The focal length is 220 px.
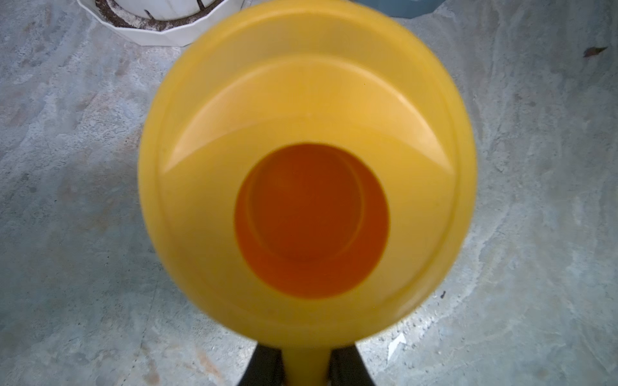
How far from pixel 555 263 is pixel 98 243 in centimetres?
37.0

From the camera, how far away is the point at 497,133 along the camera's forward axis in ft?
0.61

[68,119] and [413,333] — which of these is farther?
[68,119]

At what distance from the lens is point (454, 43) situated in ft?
0.65

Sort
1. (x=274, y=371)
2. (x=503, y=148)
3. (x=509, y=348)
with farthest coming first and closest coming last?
(x=503, y=148) → (x=509, y=348) → (x=274, y=371)

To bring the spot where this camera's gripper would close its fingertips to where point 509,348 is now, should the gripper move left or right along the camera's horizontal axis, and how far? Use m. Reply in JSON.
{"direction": "right", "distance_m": 0.155}

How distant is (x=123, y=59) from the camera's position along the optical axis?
7.85 inches

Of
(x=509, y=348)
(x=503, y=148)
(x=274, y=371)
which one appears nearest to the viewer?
(x=274, y=371)

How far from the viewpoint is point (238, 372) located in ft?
0.54

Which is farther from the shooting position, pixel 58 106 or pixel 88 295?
pixel 58 106

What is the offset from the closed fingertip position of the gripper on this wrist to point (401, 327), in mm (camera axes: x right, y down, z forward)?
(75, 44, 71)

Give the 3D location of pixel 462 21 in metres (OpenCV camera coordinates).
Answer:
(0.145, -0.152, 0.200)

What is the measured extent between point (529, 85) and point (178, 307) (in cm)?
34.8

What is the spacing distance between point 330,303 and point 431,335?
6.09 inches

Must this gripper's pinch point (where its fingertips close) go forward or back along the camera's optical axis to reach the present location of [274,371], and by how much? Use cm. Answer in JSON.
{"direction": "back", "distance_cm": 3.0}

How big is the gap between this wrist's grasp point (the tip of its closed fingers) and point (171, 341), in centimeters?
13.8

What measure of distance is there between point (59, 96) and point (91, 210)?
0.11 meters

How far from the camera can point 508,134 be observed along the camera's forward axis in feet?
0.61

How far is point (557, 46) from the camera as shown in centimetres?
19.6

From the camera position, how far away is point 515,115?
0.19m

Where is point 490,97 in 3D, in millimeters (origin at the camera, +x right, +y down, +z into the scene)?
(164, -82, 190)

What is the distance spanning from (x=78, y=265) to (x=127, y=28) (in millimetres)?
193

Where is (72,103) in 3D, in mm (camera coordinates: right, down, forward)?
(-210, -79, 195)

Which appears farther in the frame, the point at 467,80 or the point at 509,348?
the point at 467,80

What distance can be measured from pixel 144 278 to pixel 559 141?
1.191 ft

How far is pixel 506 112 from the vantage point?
18.8cm

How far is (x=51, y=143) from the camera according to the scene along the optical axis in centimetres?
19.1
